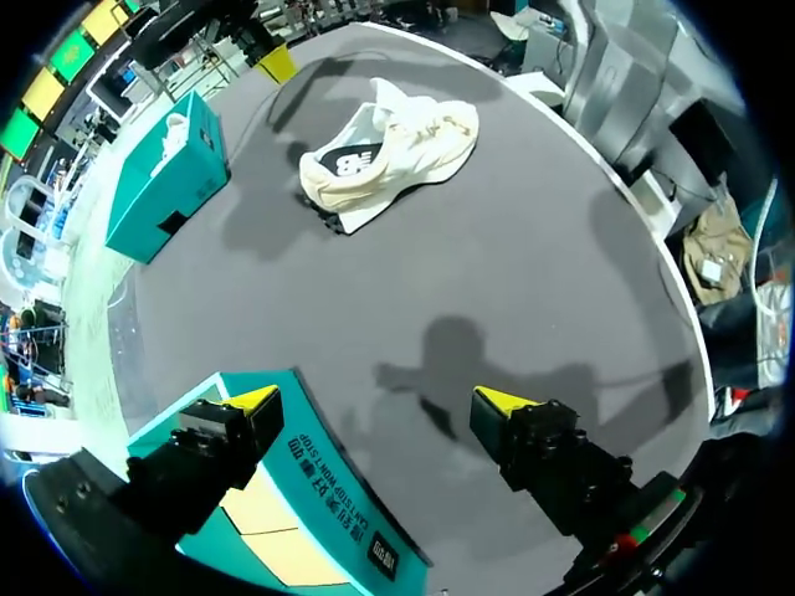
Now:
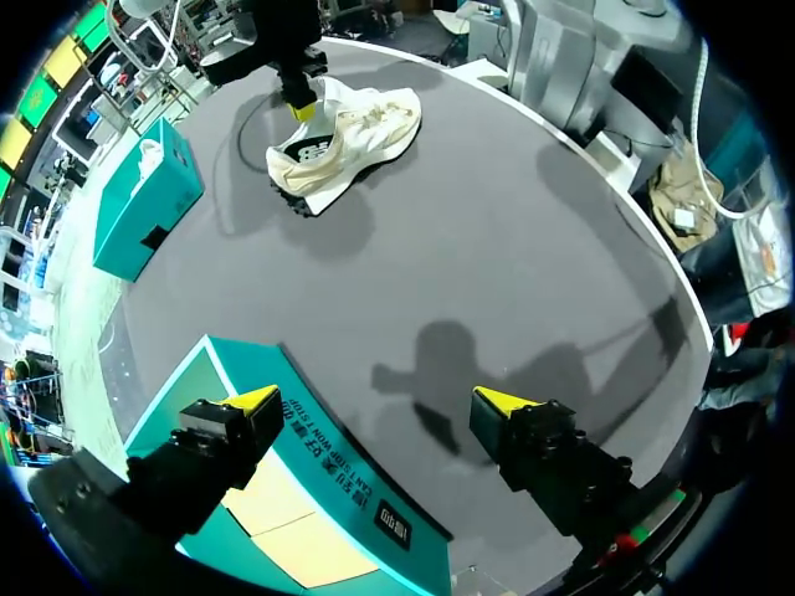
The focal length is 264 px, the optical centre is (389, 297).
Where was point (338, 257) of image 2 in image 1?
[367, 287]
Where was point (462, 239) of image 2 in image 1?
[502, 288]
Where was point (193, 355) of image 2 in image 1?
[202, 385]
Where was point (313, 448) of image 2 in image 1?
[319, 487]
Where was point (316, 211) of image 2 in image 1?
[349, 230]
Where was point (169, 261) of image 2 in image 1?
[184, 251]
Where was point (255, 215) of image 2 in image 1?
[281, 219]
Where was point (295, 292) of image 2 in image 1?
[316, 316]
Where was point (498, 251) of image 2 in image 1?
[536, 307]
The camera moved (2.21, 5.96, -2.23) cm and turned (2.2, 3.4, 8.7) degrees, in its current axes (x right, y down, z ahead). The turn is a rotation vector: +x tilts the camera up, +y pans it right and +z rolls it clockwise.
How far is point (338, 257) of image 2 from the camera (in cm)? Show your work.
In image 1: (367, 287)
Lens distortion: small
Without the rotation = (367, 287) rotated by (-2.2, -3.4, -8.7) degrees = (351, 302)
Parallax in y = 302 - 257 = 45 px
Pixels from centre = 302 - 297 = 5 px
Depth = (focal length * move down - pixels from centre * move ahead) / parallax = (264 * 5.96 - 5 * (-2.23)) / 45 = (1573.44 - (-11.15)) / 45 = 1584.59 / 45 = 35.2 cm
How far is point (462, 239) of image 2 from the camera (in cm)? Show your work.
In image 1: (502, 288)
Lens distortion: too large to triangulate
Depth ~ 33.8 cm
